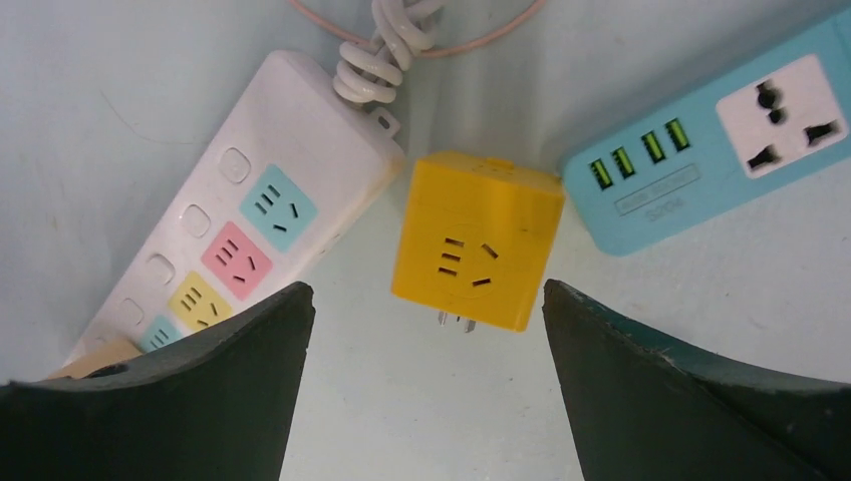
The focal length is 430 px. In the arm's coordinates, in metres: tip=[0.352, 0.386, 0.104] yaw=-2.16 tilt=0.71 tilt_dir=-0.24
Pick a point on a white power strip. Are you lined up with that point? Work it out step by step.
White power strip: at (299, 162)
Spot straight below the gripper: (445, 271)
Error right in the picture ≈ -0.079 m
Error up in the picture ≈ 0.040 m
Picture right, in the arm's axes = (cos(yaw), sin(yaw)) = (cos(-2.16), sin(-2.16)) = (-0.556, -0.831)
Picture up, in the arm's axes = (-sin(yaw), cos(yaw)) = (0.831, -0.556)
Move = error right * picture right + error up * picture up = -0.079 * (-0.556, -0.831) + 0.040 * (0.831, -0.556) = (0.077, 0.043) m
Target = tip + move = (0.352, 0.386) + (0.077, 0.043) = (0.429, 0.429) m
Length of the move = sqrt(0.077^2 + 0.043^2) = 0.088 m
Lined up (within 0.02 m)? 0.088 >= 0.02, so no
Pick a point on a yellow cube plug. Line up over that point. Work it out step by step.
Yellow cube plug: at (486, 204)
Spot straight below the gripper: (445, 271)
Error right in the picture ≈ 0.015 m
Error up in the picture ≈ 0.027 m
Picture right, in the arm's axes = (cos(yaw), sin(yaw)) = (cos(-2.16), sin(-2.16)) = (-0.556, -0.831)
Picture up, in the arm's axes = (-sin(yaw), cos(yaw)) = (0.831, -0.556)
Move = error right * picture right + error up * picture up = 0.015 * (-0.556, -0.831) + 0.027 * (0.831, -0.556) = (0.014, -0.027) m
Target = tip + move = (0.352, 0.386) + (0.014, -0.027) = (0.366, 0.359) m
Length of the move = sqrt(0.014^2 + (-0.027)^2) = 0.030 m
Lined up to begin with (within 0.02 m)? 0.030 >= 0.02, so no
